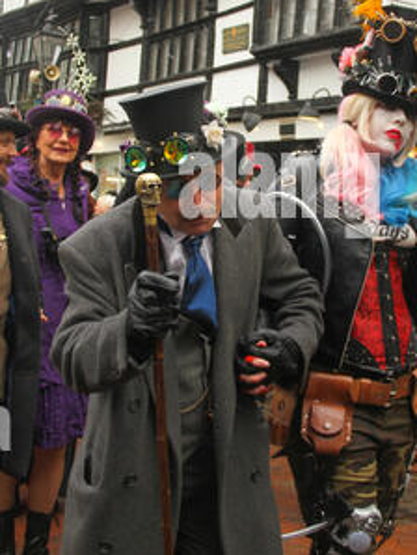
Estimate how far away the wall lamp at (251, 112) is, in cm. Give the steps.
Edge pixels: (252, 95), (248, 133)
True size ≈ 27.3 cm
Apparent size = √((252 − 248)² + (133 − 95)²) = 38 px
Focal length ≈ 810 px
Depth = focal length × true size ÷ apparent size = 810 × 27.3 ÷ 38 = 581.9 cm
